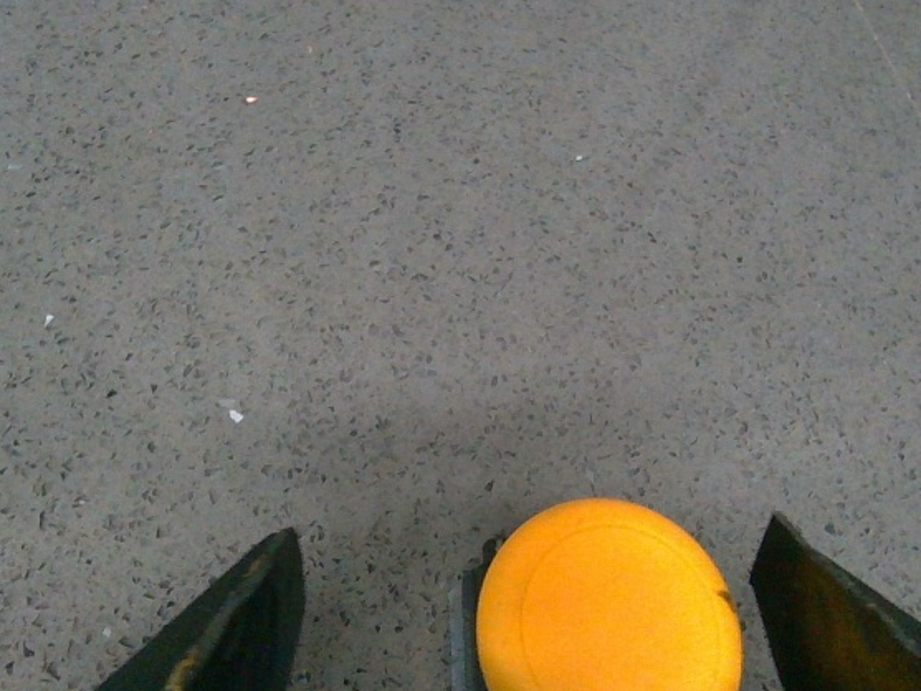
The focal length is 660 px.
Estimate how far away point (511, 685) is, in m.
0.086
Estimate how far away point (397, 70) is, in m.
0.239
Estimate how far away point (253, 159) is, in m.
0.210
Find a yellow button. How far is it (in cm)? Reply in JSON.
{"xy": [610, 629], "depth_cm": 8.9}
